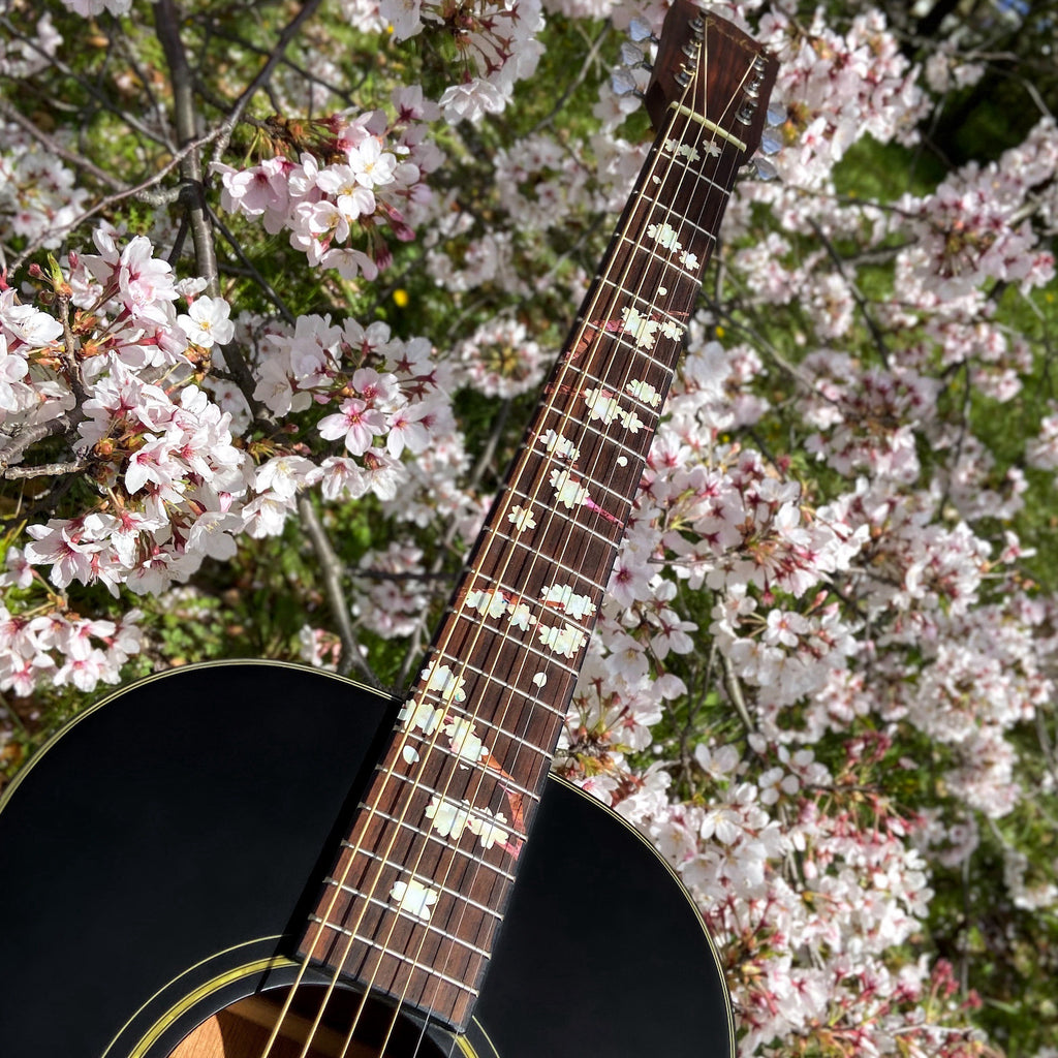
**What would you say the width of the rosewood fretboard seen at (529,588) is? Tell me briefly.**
Looks like 5.5 centimeters.

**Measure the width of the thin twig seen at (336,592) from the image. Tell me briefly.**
Just about 1.0 centimeters.

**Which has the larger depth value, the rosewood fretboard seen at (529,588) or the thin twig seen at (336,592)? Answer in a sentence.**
The thin twig is more distant.

